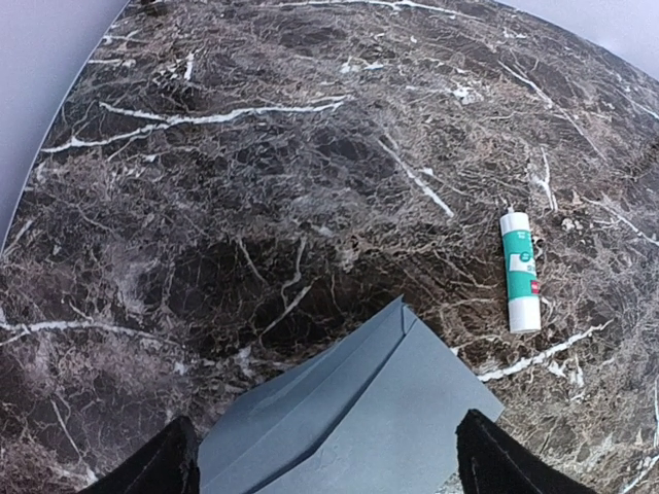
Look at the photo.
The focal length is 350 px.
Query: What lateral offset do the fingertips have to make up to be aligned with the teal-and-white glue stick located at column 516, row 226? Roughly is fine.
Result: Right 6 in.
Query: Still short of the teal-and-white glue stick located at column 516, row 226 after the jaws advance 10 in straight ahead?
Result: No.
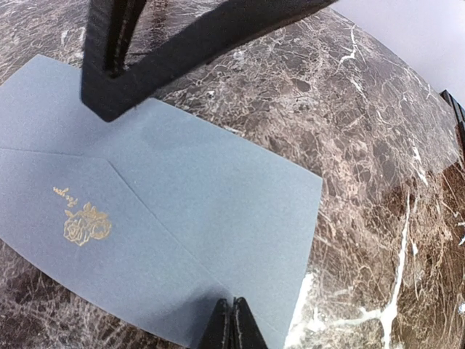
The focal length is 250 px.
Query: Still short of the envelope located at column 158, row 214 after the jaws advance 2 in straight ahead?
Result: No.
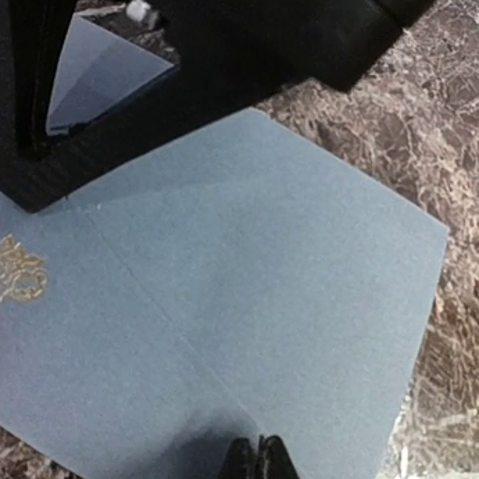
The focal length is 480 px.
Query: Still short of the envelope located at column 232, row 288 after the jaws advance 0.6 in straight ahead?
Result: Yes.
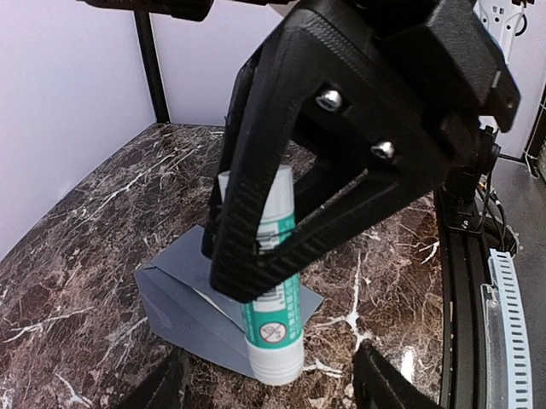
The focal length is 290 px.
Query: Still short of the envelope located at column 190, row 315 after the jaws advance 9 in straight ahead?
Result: No.
